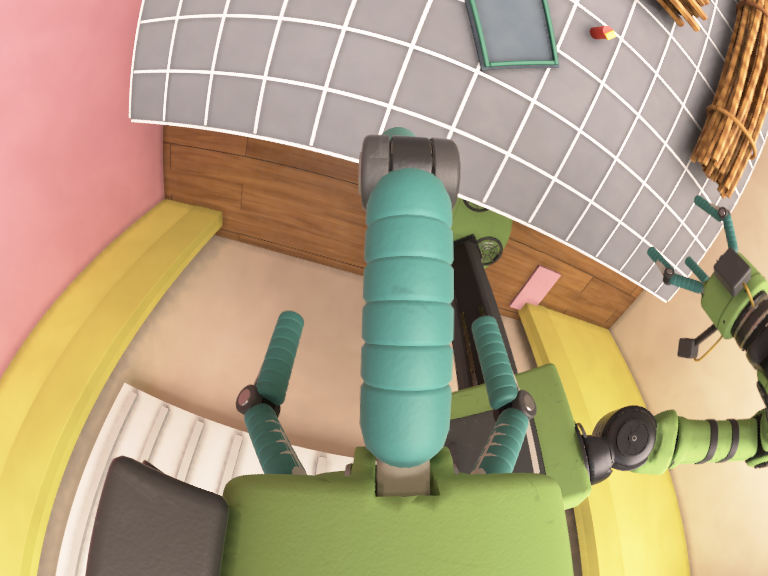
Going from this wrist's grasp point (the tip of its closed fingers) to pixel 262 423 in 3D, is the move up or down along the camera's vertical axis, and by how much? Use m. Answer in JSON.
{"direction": "down", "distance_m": 0.056}

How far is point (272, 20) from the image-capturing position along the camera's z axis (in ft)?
0.95

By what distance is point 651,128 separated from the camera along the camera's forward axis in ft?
1.08

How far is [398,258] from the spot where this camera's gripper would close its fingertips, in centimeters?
9.1

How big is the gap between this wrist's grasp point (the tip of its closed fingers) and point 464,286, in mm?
820

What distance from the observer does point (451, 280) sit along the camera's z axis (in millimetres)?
42

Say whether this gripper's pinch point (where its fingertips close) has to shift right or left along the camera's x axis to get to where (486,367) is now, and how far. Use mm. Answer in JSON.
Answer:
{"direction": "right", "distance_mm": 44}

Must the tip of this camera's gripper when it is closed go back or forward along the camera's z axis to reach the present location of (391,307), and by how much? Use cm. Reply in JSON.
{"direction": "back", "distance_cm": 9.2}

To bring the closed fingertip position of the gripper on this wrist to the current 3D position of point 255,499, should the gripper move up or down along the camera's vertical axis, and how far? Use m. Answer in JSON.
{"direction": "down", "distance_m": 0.038}

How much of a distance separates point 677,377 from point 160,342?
2.57 m

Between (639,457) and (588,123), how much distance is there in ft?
1.69

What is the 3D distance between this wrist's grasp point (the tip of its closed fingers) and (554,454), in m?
0.37

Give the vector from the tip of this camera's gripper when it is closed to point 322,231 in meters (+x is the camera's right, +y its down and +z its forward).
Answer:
(-0.296, -0.264, 1.246)

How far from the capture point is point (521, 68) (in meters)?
0.32

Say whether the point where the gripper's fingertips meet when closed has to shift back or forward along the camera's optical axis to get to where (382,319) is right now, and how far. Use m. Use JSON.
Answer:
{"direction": "back", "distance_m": 0.092}

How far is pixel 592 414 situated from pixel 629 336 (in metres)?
0.88

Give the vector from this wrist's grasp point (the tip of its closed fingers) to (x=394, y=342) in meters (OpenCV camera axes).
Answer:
(-0.002, 0.012, -0.093)

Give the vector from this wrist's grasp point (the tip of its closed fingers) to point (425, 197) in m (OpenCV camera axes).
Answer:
(0.003, -0.008, -0.090)

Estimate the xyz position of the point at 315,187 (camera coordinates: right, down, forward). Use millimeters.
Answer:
(-302, -443, 1233)

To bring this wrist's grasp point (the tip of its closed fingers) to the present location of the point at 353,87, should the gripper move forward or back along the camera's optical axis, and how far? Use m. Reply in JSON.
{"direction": "forward", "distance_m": 0.234}
